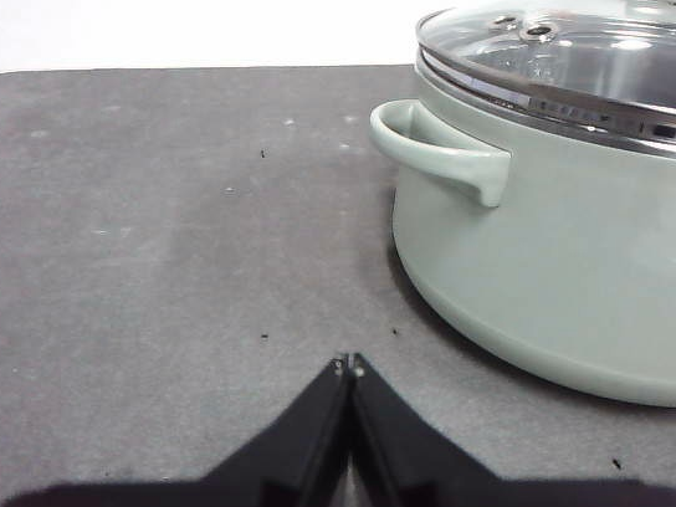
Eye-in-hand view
Operator: Which sits closer to the camera, the spot at (507,97) or the spot at (154,37), in this frame?
1) the spot at (507,97) 2) the spot at (154,37)
Robot: 1
Operator: Would the spot at (352,103) be more than 100 cm from the camera in this shot?
1) Yes 2) No
Robot: 2
Operator: Distance of the spot at (242,242) from the lens?
1) 38.3 cm 2) 6.2 cm 3) 20.8 cm 4) 11.3 cm
Robot: 1
Operator: How far do you reckon the spot at (507,97) is from the spot at (585,274)?
1) 3.8 cm 2) 1.9 cm 3) 0.9 cm 4) 7.5 cm
Robot: 4
Operator: Find how much deeper the spot at (585,274) is than the spot at (405,429) in this image.
1) 12.8 cm 2) 25.8 cm 3) 18.2 cm 4) 9.1 cm
Robot: 1
Operator: Distance of the spot at (133,428) from the lens?
1) 17.2 cm 2) 37.7 cm 3) 25.4 cm
Robot: 3
